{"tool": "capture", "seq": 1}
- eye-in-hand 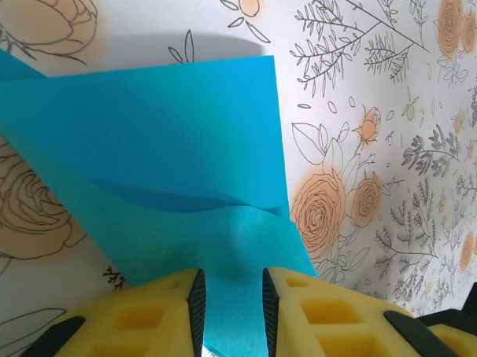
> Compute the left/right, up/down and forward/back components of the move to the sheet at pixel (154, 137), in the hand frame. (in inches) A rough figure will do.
It's 1 inch left, 2 inches up and 0 inches forward.
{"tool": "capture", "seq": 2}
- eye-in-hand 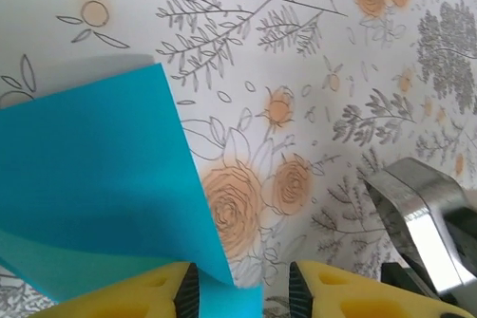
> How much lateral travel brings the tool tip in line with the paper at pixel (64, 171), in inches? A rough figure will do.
Roughly 2 inches left for the paper at pixel (64, 171).
